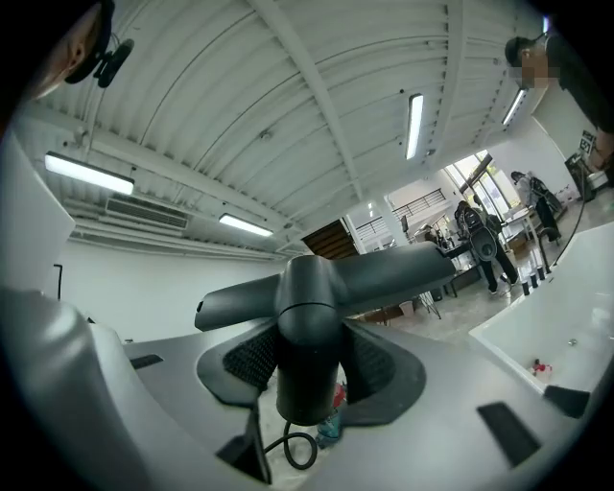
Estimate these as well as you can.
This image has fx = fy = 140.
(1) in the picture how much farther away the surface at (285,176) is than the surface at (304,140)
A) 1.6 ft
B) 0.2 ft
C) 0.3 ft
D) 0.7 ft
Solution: A)
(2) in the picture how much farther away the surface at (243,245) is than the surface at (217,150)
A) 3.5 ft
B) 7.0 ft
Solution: B)
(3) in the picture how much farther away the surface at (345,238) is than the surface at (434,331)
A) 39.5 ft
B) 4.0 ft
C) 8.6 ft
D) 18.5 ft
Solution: C)
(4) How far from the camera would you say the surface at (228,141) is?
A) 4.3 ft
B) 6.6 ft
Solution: A)
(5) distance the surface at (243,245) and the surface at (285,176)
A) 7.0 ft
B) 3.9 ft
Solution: A)
